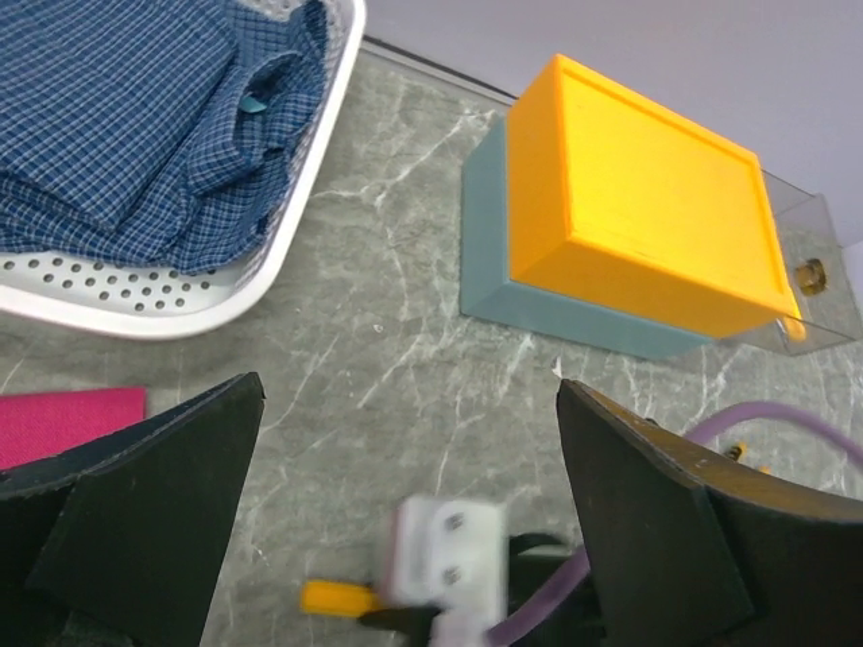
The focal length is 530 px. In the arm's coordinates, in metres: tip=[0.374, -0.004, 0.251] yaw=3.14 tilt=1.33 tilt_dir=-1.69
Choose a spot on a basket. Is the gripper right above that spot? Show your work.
Basket: pixel (49, 286)
Where the gripper would land: (262, 486)
Offset right in the picture: about -0.146 m
Offset up in the picture: about 0.108 m
Picture right, in the arm's axes = (cos(yaw), sin(yaw)) = (cos(3.14), sin(3.14)) = (-1.000, 0.002)
Picture up, in the arm's axes = (-sin(yaw), cos(yaw)) = (-0.002, -1.000)
Move = offset right * picture right + offset up * picture up = -0.146 * (-1.000, 0.002) + 0.108 * (-0.002, -1.000) = (0.146, -0.108) m
Goal = tip + move = (0.374, -0.004) + (0.146, -0.108) = (0.520, -0.112) m
Distance to move = sqrt(0.146^2 + (-0.108)^2) = 0.182 m
Lined up (within 0.02 m)? 0.182 >= 0.02, so no
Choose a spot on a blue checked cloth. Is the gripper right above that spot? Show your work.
Blue checked cloth: pixel (171, 181)
Where the gripper would land: (262, 486)
Offset right in the picture: about -0.091 m
Offset up in the picture: about 0.183 m
Picture right, in the arm's axes = (cos(yaw), sin(yaw)) = (cos(3.14), sin(3.14)) = (-1.000, 0.002)
Picture up, in the arm's axes = (-sin(yaw), cos(yaw)) = (-0.002, -1.000)
Move = offset right * picture right + offset up * picture up = -0.091 * (-1.000, 0.002) + 0.183 * (-0.002, -1.000) = (0.091, -0.183) m
Goal = tip + move = (0.374, -0.004) + (0.091, -0.183) = (0.465, -0.187) m
Distance to move = sqrt(0.091^2 + (-0.183)^2) = 0.204 m
Lined up (within 0.02 m)? 0.204 >= 0.02, so no
